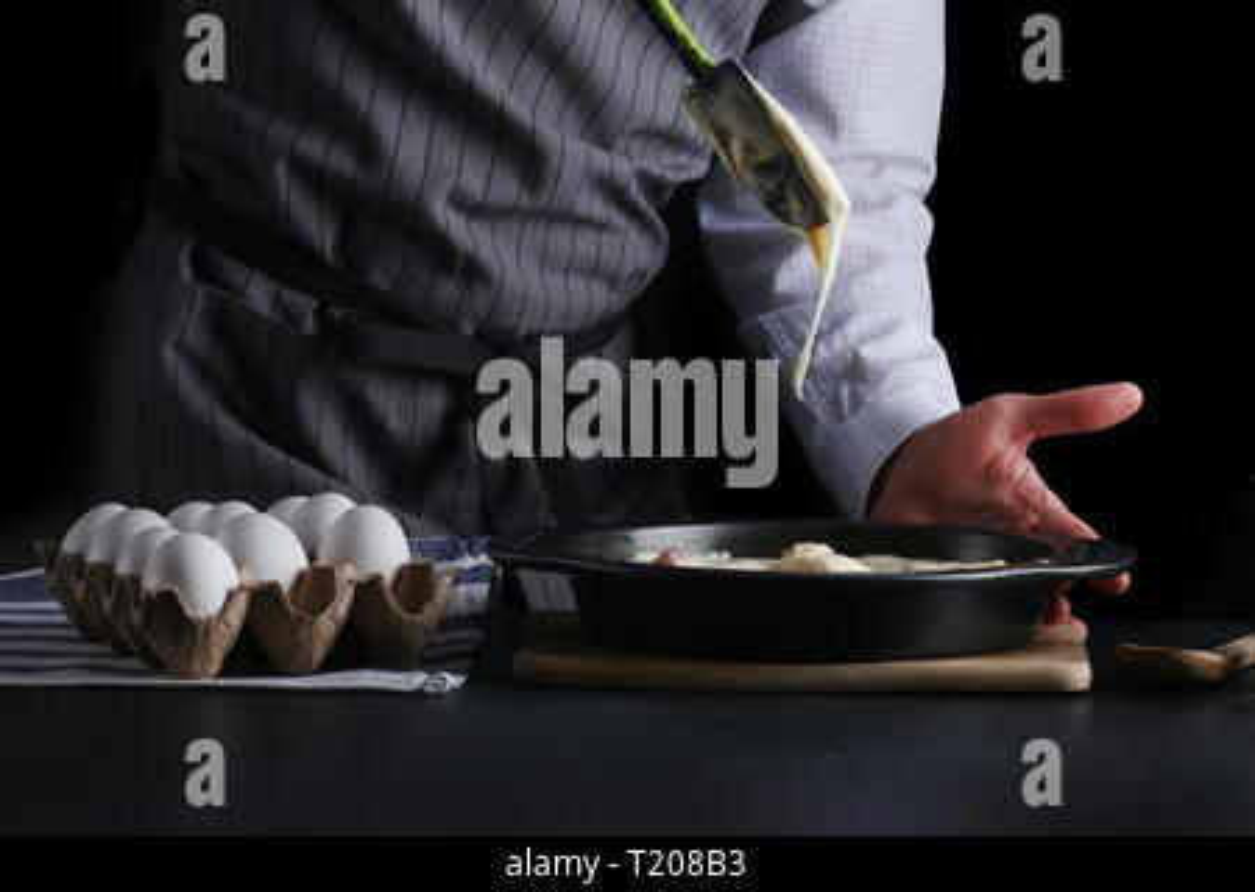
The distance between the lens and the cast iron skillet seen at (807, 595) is 1.35 m.
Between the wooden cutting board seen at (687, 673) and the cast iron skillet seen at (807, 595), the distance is 0.08 m.
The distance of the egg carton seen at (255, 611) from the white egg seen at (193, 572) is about 0.04 m.
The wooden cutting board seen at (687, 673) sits 1.38 m from the camera.
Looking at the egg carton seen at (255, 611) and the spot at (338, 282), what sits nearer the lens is the egg carton seen at (255, 611).
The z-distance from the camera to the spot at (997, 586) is 1.36 m.
